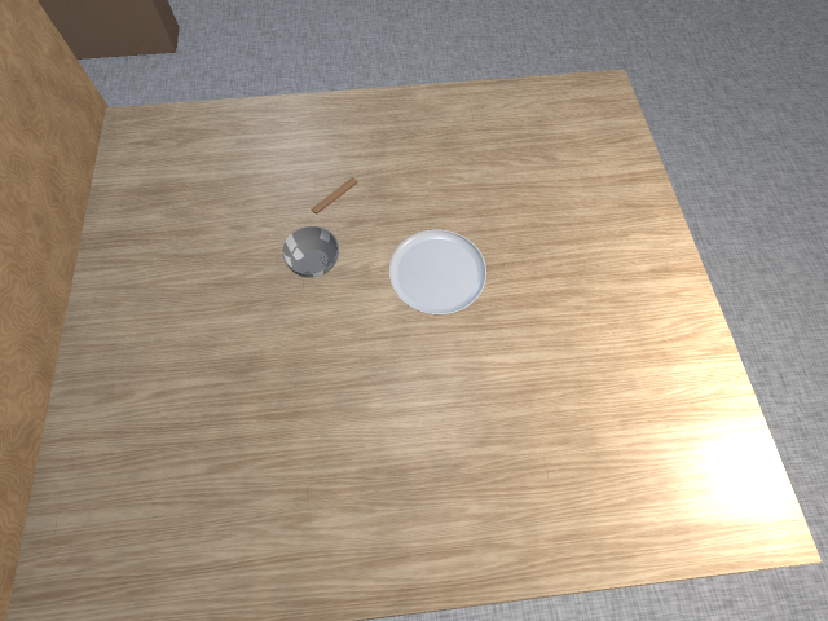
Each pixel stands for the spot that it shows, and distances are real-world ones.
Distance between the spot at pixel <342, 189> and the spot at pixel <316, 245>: 140 millimetres
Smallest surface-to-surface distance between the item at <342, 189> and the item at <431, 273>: 171 millimetres
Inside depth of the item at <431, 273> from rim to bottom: 9 millimetres
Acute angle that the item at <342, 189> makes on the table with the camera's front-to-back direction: 44°
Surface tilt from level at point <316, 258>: 0°
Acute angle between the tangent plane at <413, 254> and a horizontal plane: 1°
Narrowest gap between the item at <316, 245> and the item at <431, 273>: 95 millimetres
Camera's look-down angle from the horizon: 65°
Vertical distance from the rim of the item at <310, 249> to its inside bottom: 41 millimetres
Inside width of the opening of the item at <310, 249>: 96 millimetres
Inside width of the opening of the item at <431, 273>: 174 millimetres
